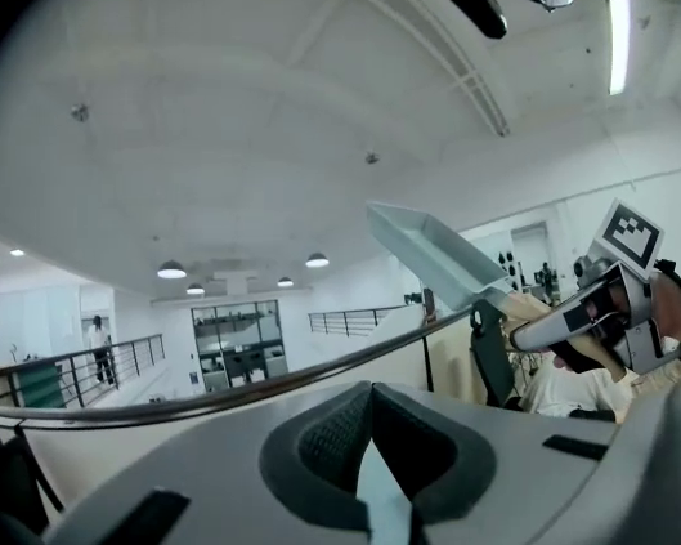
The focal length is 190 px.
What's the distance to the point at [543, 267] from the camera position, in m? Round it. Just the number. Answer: 3.0
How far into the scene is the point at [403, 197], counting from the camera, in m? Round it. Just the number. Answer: 3.6
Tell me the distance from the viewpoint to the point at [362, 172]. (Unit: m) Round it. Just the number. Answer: 3.4
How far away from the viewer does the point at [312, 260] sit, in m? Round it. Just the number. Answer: 4.4
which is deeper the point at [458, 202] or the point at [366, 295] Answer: point at [366, 295]
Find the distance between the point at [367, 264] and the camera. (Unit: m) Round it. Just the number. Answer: 5.1
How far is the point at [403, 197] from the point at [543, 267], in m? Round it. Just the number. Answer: 3.7
